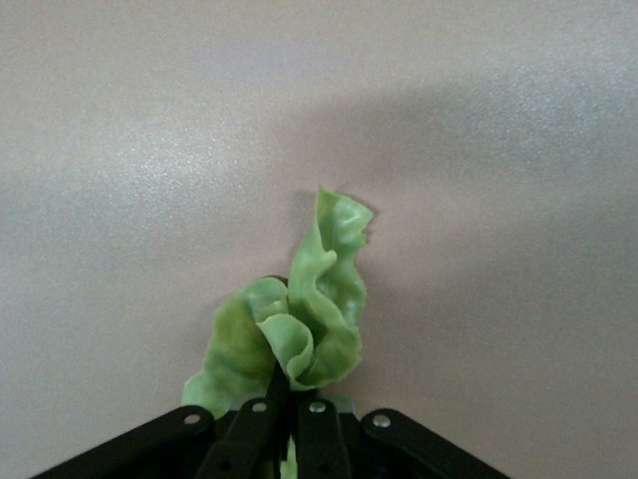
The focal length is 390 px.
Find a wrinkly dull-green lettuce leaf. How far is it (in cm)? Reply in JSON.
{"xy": [302, 324], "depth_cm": 13.2}
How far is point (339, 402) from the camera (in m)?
0.143
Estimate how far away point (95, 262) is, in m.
0.152
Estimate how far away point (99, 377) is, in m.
0.163
